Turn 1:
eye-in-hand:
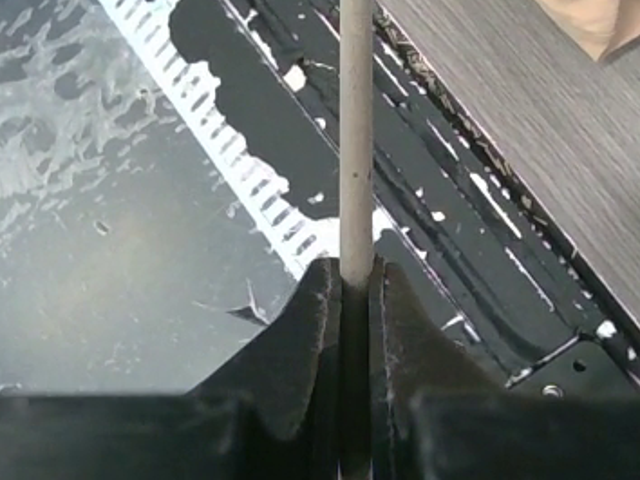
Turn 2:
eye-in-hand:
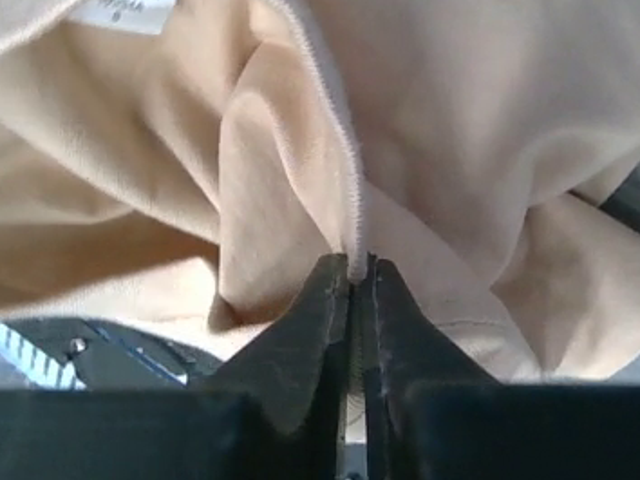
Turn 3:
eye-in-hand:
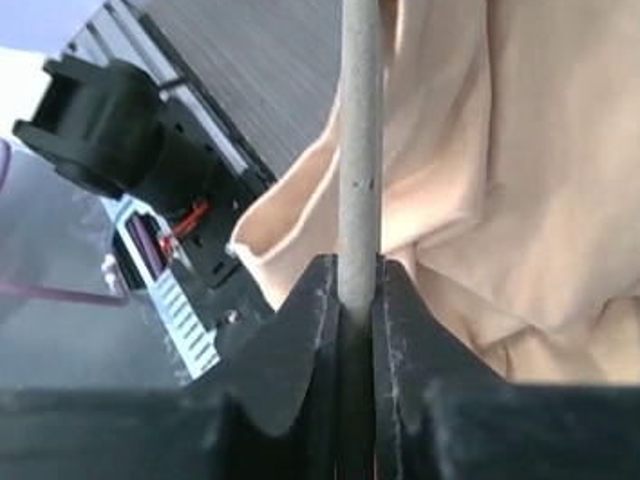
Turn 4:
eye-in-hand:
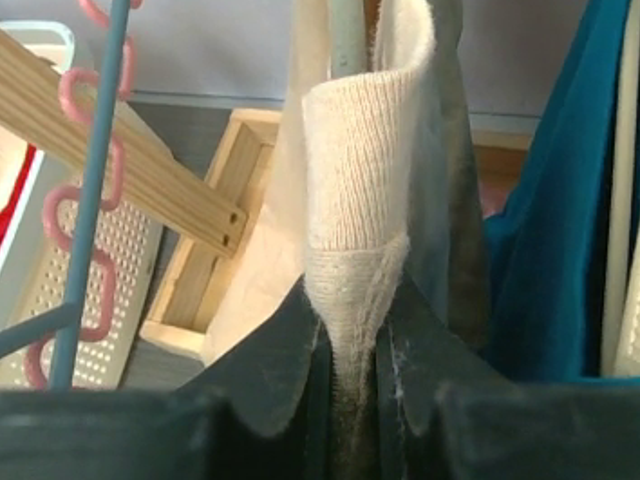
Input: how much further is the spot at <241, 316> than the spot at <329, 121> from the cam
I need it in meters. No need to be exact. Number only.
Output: 0.48
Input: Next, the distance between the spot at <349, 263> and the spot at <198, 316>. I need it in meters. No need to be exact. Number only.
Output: 0.60
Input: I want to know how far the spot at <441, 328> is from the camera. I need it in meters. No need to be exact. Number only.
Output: 0.10
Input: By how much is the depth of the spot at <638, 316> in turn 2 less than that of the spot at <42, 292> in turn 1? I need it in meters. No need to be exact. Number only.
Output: 0.28
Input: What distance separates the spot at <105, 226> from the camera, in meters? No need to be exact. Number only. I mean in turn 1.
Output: 0.47
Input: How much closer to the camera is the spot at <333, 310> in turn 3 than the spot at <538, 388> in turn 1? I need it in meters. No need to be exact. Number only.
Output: 0.24
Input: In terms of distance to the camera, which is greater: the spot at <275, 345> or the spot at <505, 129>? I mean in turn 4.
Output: spot at <505, 129>
